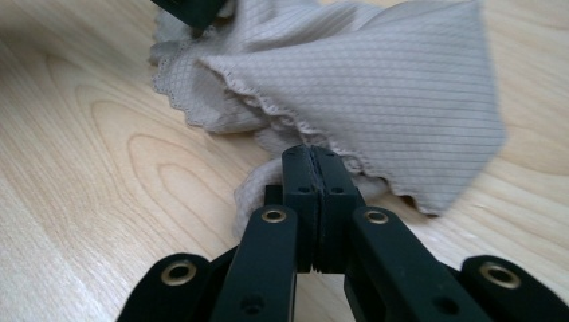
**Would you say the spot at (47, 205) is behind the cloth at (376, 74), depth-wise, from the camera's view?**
Yes.

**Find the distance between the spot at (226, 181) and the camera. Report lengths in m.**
Approximately 0.121 m.

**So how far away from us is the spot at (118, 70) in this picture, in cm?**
Approximately 15.0 cm.

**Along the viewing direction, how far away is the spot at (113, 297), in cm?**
Approximately 9.8 cm.

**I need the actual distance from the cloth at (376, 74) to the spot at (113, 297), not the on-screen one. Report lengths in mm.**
Approximately 112 mm.

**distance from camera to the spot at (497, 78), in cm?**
Approximately 15.6 cm.

